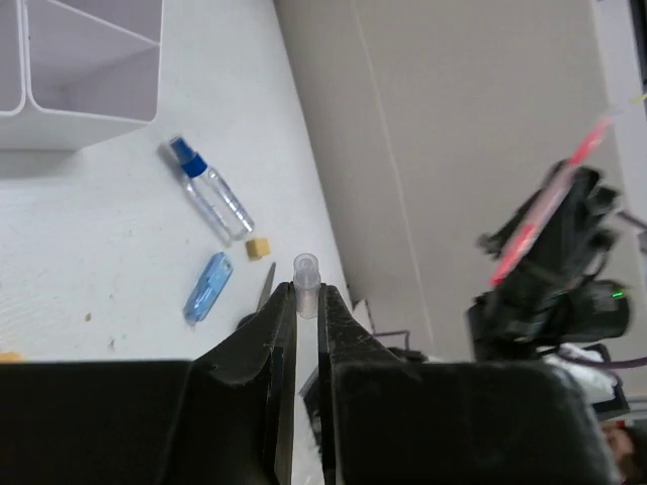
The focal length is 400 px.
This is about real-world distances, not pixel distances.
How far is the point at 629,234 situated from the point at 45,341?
874 millimetres

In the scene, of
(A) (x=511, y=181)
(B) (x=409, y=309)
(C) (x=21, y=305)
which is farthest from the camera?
(B) (x=409, y=309)

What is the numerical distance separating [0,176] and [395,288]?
737 mm

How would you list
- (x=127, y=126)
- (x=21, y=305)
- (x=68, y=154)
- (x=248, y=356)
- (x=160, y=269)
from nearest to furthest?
(x=248, y=356)
(x=21, y=305)
(x=127, y=126)
(x=68, y=154)
(x=160, y=269)

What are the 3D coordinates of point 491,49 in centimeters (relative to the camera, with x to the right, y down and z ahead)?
(30.4, -36.6, 72.0)

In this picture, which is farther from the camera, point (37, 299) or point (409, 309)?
point (409, 309)

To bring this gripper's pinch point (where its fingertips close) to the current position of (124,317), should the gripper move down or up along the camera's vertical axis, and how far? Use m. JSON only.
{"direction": "down", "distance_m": 0.037}

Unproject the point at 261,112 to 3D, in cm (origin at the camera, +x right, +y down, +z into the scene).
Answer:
(-10.0, -20.8, 60.5)

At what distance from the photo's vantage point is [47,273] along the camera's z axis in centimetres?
25.4

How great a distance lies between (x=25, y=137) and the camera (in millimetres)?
231

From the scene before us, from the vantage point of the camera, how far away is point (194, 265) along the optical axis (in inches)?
15.37

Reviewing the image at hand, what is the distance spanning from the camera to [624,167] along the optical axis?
703 millimetres

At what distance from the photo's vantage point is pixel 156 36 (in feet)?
0.86

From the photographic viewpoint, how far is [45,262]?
25.5cm

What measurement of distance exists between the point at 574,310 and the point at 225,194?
1.179ft

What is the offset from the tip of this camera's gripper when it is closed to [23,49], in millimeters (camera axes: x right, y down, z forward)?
(-134, -109, 32)

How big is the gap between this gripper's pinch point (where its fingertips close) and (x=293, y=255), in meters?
0.47

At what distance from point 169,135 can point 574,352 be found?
521 mm

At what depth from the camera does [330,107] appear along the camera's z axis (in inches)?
32.72

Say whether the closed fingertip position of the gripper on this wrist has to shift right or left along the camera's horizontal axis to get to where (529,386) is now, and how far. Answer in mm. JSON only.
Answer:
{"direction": "right", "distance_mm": 23}

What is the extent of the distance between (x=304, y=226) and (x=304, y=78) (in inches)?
14.14

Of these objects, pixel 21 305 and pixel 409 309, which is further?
pixel 409 309

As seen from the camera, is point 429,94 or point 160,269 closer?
point 160,269

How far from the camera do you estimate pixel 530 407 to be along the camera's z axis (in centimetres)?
3.2

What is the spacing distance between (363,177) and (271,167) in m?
0.29

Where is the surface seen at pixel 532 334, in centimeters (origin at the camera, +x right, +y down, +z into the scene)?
(20.1, 8.5, 38.3)

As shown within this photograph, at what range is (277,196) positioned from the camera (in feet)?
1.97
